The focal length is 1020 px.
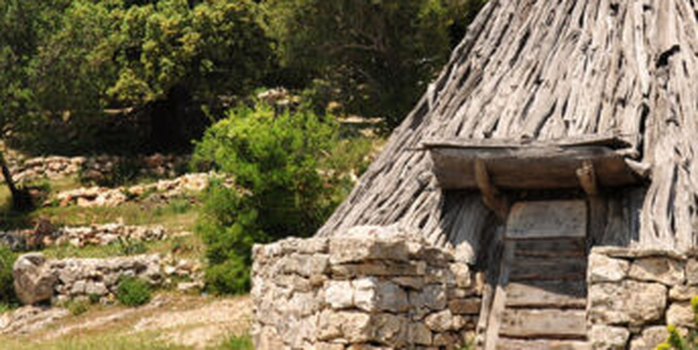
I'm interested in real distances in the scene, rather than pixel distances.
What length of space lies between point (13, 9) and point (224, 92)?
7912 millimetres

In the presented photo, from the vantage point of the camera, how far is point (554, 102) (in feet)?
40.7

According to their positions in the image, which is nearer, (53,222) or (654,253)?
(654,253)

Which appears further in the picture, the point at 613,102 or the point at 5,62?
the point at 5,62

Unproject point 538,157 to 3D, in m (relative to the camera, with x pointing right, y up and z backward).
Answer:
(2.10, 0.19, -11.29)

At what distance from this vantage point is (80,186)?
31446 mm

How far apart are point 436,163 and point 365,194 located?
1838 millimetres

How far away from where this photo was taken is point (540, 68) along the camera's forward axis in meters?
13.1

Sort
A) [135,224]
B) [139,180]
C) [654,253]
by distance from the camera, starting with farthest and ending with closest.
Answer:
[139,180], [135,224], [654,253]

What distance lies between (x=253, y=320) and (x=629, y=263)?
6052mm

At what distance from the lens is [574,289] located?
1169 centimetres

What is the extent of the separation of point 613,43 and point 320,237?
4.50m

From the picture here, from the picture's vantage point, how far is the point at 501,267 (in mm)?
12068

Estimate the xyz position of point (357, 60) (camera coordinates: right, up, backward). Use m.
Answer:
(0.22, 3.21, -28.30)

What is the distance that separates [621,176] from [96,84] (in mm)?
20624

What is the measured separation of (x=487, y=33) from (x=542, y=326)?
466 centimetres

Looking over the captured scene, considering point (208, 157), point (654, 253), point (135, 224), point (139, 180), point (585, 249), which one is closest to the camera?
point (654, 253)

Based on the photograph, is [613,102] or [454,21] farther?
[454,21]

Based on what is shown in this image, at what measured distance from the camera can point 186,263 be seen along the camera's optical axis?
20980mm

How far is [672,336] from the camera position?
940 cm

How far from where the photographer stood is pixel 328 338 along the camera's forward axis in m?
11.4

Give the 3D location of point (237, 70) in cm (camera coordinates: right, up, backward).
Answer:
(-365, 342, -3301)

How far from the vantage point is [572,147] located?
11.2 metres
